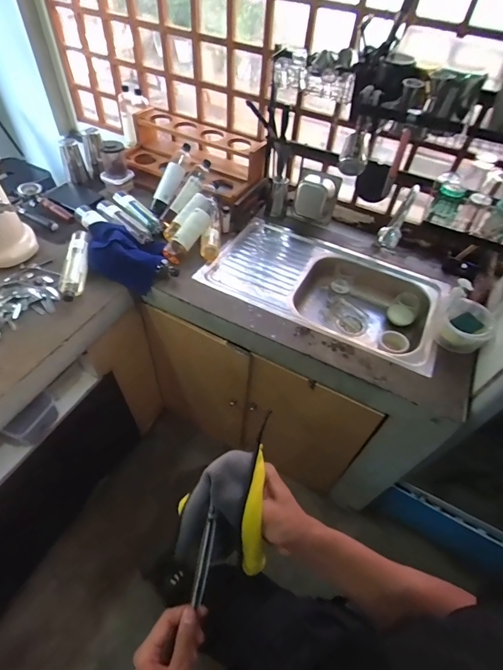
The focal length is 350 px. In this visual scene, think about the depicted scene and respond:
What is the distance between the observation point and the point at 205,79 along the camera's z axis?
1.298m

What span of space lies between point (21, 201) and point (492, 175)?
60.12 inches

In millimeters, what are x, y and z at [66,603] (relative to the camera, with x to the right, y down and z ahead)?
(-704, 1020, 1340)

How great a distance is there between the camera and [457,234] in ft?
3.224

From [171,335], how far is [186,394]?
0.350m

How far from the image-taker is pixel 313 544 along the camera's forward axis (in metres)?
0.415

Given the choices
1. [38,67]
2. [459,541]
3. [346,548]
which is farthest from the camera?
[38,67]

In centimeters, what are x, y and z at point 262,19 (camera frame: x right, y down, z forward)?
(3.3, -95.7, 107.1)

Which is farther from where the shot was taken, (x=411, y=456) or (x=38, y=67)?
(x=38, y=67)

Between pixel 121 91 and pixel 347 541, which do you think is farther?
pixel 121 91

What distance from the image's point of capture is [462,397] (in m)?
0.908

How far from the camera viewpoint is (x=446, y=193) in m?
1.028

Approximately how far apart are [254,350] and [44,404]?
62.8 centimetres

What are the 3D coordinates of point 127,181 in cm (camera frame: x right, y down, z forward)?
(-49.4, -61.2, 141.0)

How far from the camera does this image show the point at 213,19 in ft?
3.800

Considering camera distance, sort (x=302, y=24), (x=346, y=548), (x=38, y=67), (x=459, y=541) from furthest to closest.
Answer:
(x=38, y=67)
(x=459, y=541)
(x=302, y=24)
(x=346, y=548)

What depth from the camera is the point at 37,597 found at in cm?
133.1

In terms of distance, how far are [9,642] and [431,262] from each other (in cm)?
200.9

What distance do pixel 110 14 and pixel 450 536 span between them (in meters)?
2.313

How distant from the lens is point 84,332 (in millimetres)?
997

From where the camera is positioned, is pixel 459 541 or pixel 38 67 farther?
pixel 38 67

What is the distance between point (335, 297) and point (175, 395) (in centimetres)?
81.2

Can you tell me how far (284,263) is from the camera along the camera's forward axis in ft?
4.334
